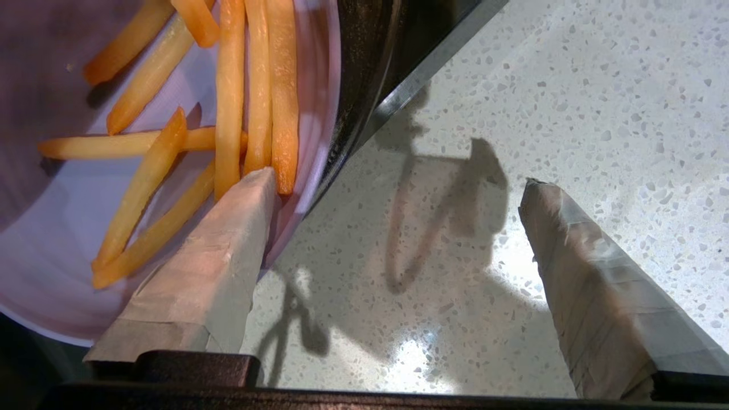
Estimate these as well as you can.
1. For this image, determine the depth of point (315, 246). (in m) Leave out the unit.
0.206
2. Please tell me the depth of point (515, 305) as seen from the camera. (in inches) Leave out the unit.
7.3
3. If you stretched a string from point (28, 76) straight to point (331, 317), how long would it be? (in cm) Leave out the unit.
17.9
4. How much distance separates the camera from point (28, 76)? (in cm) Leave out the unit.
15.8
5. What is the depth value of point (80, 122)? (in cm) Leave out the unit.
16.6
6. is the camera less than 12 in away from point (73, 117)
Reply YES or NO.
YES.
